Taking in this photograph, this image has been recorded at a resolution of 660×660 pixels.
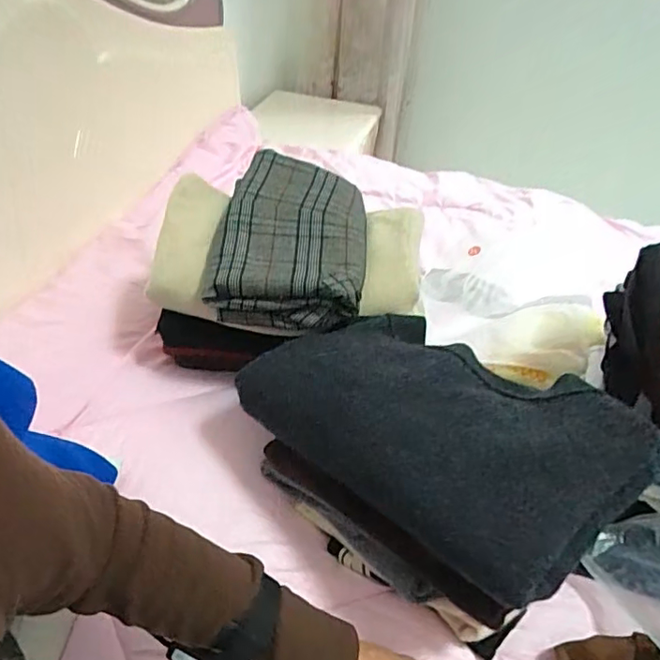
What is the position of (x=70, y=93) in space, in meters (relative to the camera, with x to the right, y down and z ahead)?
(-0.500, -0.452, 1.066)

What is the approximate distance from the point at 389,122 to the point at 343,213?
1.585 m

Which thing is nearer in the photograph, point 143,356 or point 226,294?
point 226,294

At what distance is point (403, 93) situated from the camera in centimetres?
217.2

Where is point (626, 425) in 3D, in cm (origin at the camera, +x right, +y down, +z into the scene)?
(24.9, 8.3, 50.0)

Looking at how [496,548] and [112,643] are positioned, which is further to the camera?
[112,643]

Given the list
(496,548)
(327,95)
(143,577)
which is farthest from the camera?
(327,95)

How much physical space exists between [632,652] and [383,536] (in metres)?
0.248

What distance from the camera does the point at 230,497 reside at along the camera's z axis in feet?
1.991

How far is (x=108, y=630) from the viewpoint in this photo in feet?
1.563

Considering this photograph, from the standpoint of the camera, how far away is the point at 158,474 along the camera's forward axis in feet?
2.049

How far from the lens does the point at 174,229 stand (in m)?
0.698

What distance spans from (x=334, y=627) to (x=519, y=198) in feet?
3.912

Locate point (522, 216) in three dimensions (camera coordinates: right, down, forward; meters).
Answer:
(0.415, -0.244, 1.323)

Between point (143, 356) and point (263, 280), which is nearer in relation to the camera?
point (263, 280)

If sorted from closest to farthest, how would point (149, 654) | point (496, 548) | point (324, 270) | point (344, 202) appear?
1. point (496, 548)
2. point (149, 654)
3. point (324, 270)
4. point (344, 202)

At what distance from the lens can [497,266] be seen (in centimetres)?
105.6

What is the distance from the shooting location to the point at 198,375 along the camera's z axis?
78.3cm

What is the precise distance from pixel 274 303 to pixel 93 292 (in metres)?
0.390

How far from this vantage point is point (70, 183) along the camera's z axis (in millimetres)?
1071

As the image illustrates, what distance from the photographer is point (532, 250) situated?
120.4 centimetres

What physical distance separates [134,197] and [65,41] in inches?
10.75

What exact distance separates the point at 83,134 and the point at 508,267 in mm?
905
